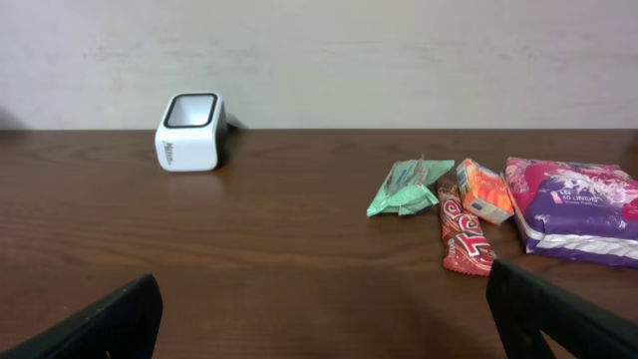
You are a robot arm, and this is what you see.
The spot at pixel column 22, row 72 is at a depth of 589 millimetres.
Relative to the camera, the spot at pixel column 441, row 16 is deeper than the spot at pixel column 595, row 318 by 446 millimetres.
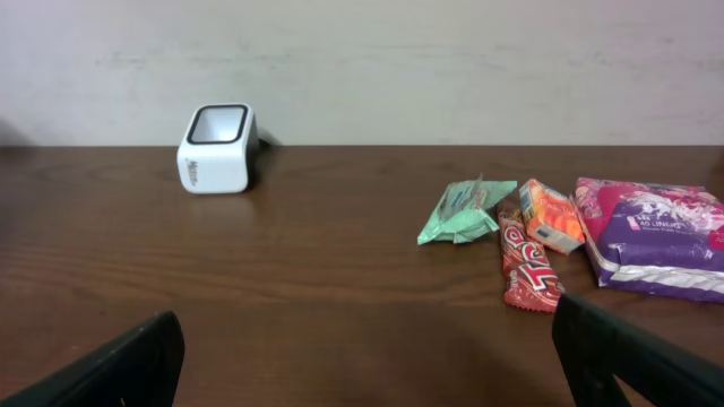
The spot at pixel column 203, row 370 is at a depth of 269 millimetres.
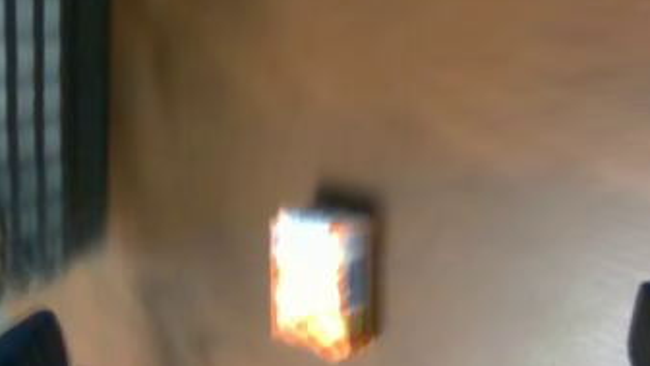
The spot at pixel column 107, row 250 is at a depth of 630 millimetres.
